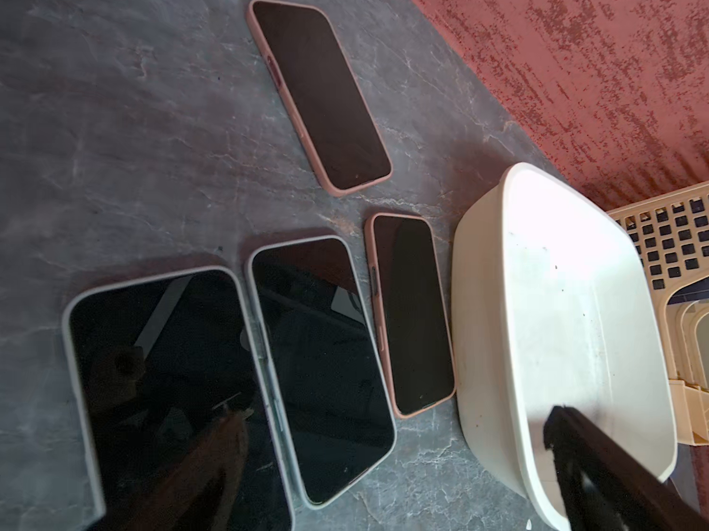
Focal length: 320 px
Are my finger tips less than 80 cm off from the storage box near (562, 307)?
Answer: Yes
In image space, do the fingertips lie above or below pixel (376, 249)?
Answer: Below
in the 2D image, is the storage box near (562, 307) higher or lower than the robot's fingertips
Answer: Higher
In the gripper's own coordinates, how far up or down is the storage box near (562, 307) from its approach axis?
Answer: 18.7 cm down
